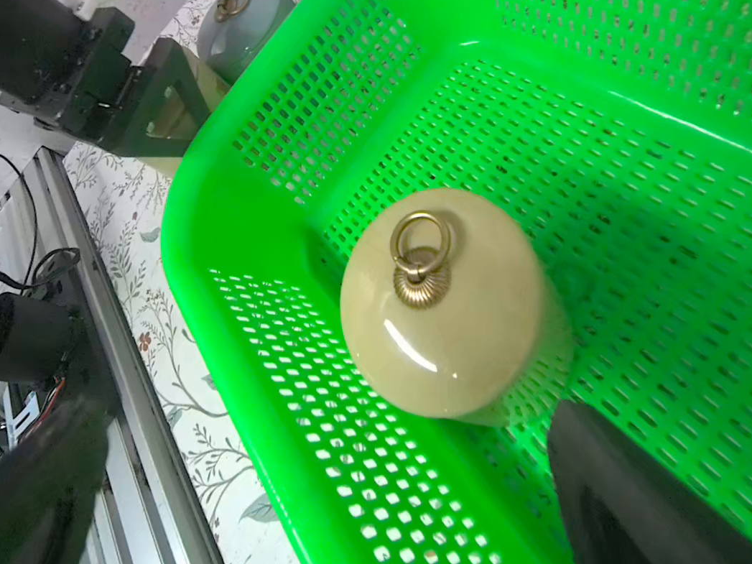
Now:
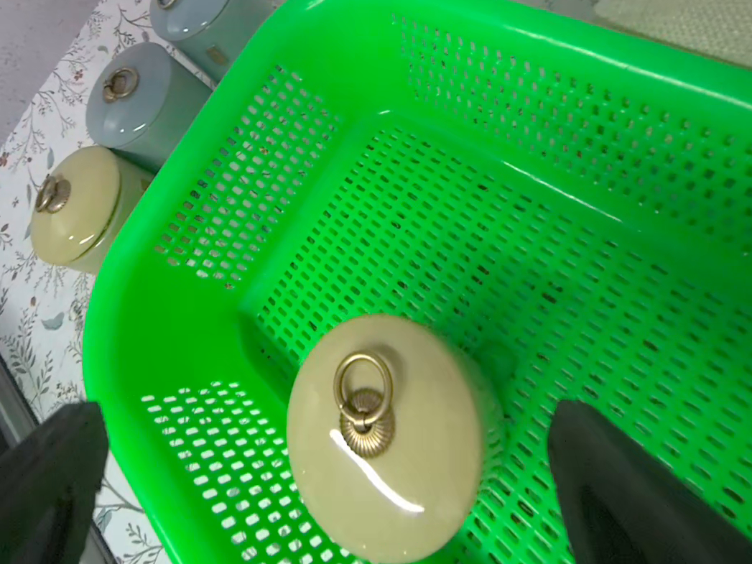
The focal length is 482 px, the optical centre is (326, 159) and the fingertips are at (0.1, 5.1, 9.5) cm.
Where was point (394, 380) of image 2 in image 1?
[453, 242]
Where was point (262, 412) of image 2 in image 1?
[320, 314]
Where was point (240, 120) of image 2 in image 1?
[321, 32]
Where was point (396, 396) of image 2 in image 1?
[453, 257]
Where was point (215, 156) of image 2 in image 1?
[296, 62]
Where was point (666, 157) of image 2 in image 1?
out of view
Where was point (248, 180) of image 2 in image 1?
[327, 96]
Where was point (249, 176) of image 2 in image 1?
[328, 91]
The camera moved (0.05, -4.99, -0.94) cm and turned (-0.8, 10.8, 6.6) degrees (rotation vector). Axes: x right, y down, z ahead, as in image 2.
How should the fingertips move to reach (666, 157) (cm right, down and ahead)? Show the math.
Same point in image 1: out of view, so can't triangulate
Estimated depth ≈ 21.3 cm
Right of the camera = (x − centre x) × depth ÷ focal length = (666 − 326) × 21.3 ÷ 482 = 15.0 cm
Down from the camera = (y − centre y) × depth ÷ focal length = (157 − 159) × 21.3 ÷ 482 = -0.1 cm
Offset = (right, down, depth) − fingertips = (15.0, -0.1, 21.3) − (0.1, 5.1, 9.5) = (14.9, -5.2, 11.8) cm
Is that point where the fingertips would close? no
